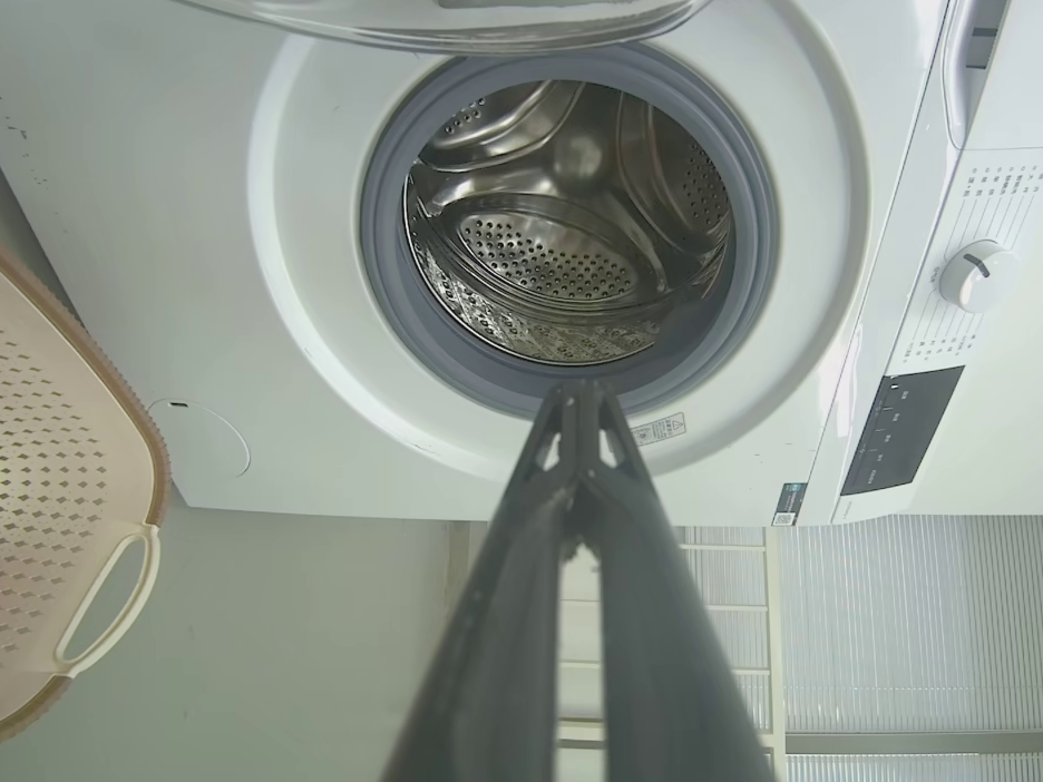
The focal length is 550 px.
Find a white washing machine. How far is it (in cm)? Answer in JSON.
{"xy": [441, 276], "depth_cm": 51.9}
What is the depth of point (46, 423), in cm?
42.1
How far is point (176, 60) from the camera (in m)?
0.369
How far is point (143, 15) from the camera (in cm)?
35.3
